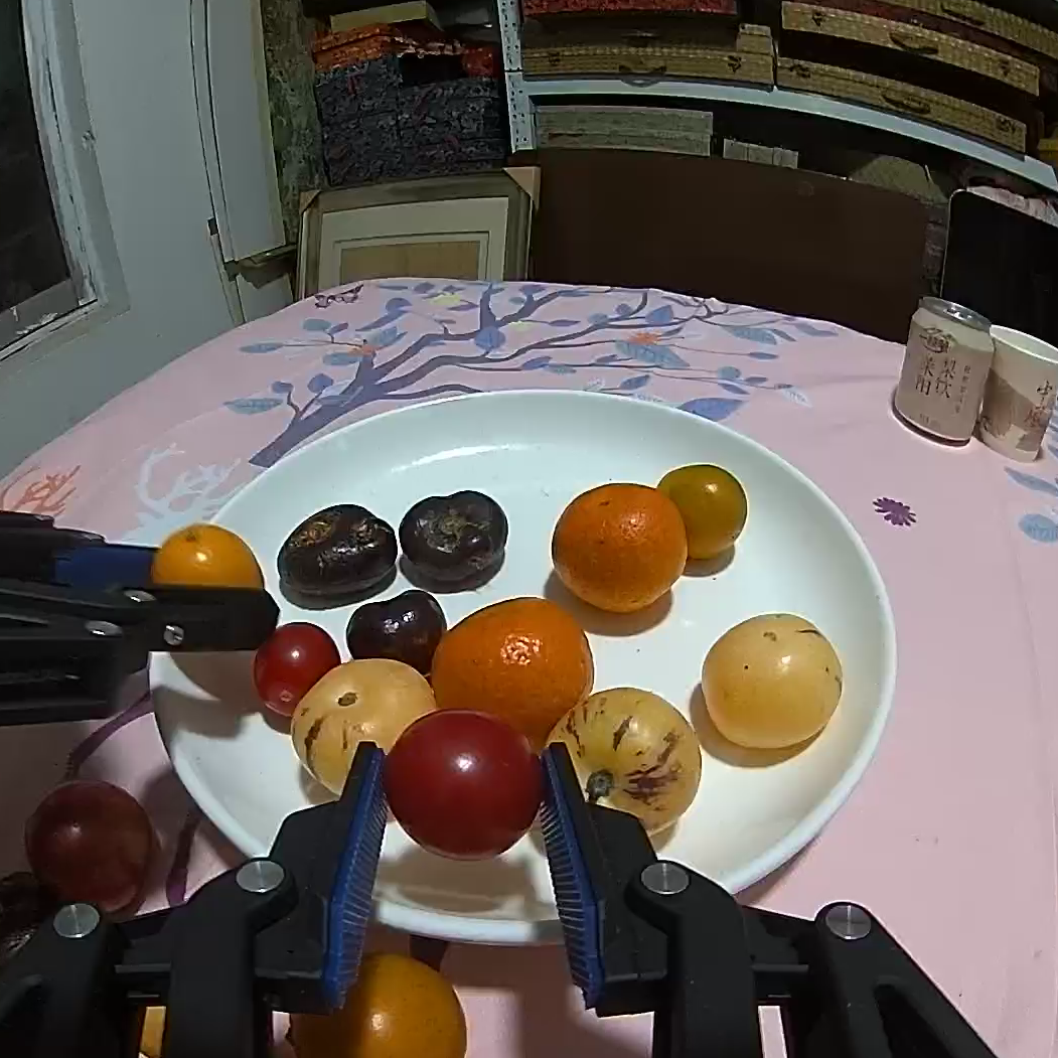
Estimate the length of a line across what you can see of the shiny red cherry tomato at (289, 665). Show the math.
Physical size: about 2.9 cm
Edges: (260, 697), (323, 629)
Size in the image = sqrt((323 - 260)^2 + (697 - 629)^2) = 93 px
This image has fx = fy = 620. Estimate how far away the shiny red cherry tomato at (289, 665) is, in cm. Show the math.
Depth = focal length * physical size / size in the image = 620 * 2.9 / 93 = 19.3 cm
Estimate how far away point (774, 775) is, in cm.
15.7
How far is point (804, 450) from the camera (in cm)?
31.4
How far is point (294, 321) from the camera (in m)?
0.557
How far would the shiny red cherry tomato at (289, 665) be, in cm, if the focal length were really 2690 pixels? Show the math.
Depth = focal length * physical size / size in the image = 2690 * 2.9 / 93 = 83.9 cm
